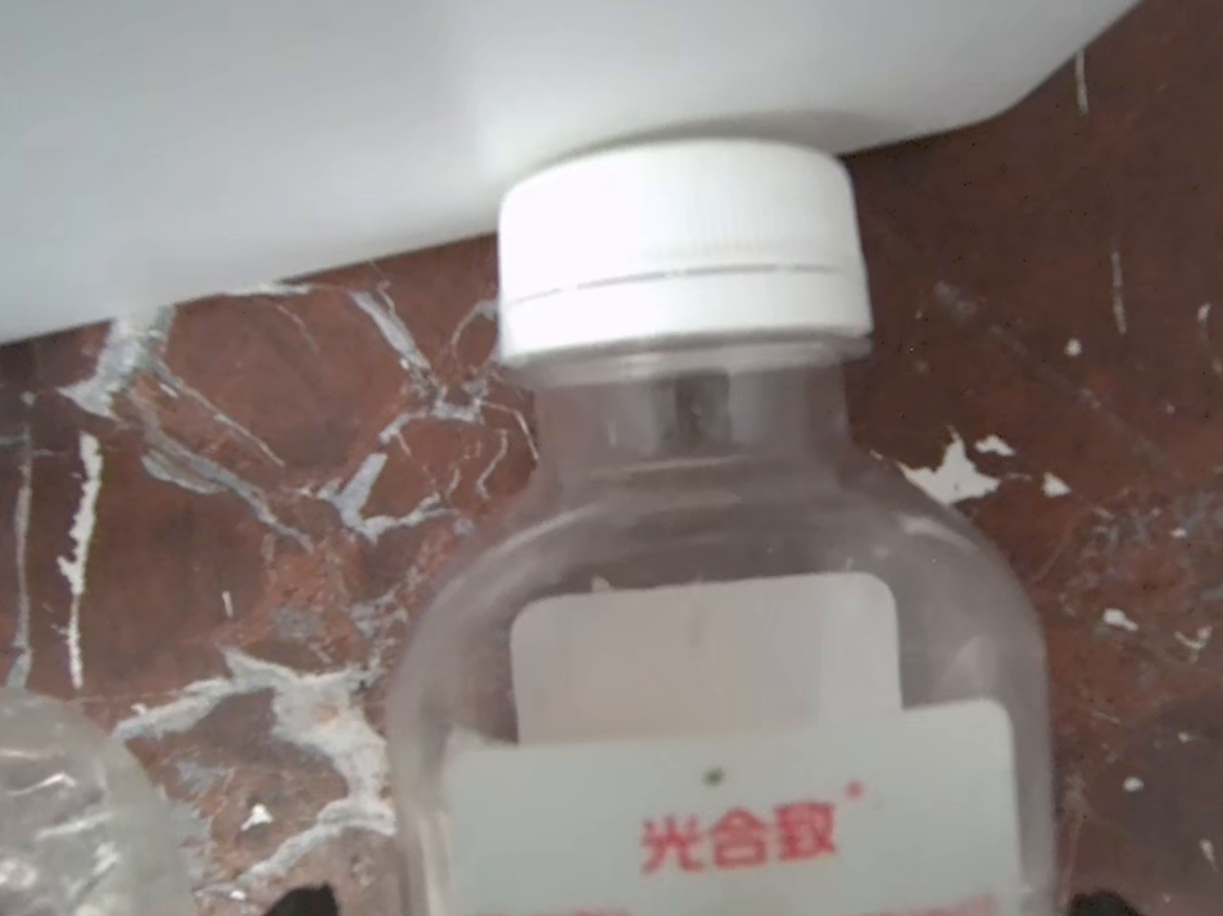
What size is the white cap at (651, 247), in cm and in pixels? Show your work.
Real size: about 3.7 cm
Edge pixels: (499, 258), (858, 233)
Apparent size = sqrt((858 - 499)^2 + (258 - 233)^2) = 360 px
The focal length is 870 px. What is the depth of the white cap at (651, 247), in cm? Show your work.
Distance = focal length * real size / apparent size = 870 * 3.7 / 360 = 8.9 cm
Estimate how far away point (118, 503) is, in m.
0.126
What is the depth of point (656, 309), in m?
0.082
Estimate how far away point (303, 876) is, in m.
0.128
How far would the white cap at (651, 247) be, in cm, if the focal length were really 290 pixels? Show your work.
Distance = focal length * real size / apparent size = 290 * 3.7 / 360 = 3.0 cm
